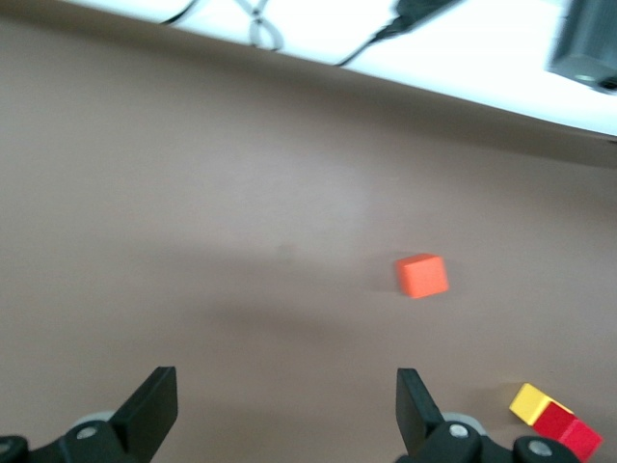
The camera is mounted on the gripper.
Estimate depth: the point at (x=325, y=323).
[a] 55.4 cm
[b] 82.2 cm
a
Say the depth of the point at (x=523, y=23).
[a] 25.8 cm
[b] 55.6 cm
b
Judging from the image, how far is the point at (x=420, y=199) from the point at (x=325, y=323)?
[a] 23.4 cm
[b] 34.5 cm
a
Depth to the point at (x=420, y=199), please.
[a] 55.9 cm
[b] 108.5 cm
a
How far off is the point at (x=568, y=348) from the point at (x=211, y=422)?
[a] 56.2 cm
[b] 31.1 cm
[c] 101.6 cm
a
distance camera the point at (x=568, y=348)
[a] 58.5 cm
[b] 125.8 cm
a
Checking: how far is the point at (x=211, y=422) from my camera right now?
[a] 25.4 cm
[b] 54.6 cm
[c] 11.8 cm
b
